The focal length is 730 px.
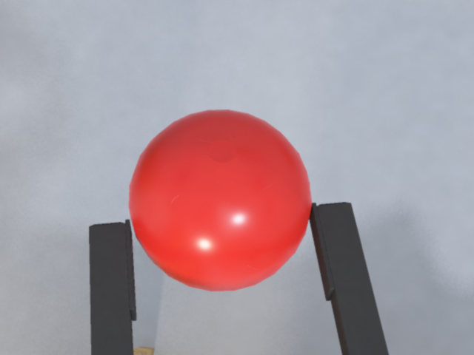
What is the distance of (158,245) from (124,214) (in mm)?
882

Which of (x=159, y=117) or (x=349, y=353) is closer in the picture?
(x=349, y=353)

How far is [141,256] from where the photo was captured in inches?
44.05

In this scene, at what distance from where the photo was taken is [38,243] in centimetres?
112.3

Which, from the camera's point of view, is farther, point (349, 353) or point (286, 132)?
point (286, 132)

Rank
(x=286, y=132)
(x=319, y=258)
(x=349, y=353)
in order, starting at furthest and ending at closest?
(x=286, y=132), (x=319, y=258), (x=349, y=353)

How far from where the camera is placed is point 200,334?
3.601 feet

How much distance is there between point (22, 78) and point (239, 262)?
99.3 cm

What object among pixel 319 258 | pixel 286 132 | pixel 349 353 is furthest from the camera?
pixel 286 132

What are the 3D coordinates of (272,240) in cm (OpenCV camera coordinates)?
(1.2, 2.2, 25.8)

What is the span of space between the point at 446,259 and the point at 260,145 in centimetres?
92.0

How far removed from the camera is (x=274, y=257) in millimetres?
263

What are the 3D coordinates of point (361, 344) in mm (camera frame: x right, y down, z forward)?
(43, 58, 253)

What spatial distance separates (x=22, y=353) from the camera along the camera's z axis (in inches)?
43.04

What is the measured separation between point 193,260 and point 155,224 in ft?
0.060

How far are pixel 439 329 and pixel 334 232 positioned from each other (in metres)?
0.887

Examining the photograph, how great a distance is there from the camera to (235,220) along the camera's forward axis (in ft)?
0.822

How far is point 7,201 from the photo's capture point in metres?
1.134

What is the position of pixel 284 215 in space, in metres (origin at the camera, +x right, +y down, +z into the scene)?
(0.017, 0.013, 0.259)

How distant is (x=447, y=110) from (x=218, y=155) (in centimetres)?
97.0

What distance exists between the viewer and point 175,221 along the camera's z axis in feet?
0.831

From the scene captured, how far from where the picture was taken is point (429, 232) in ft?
3.690
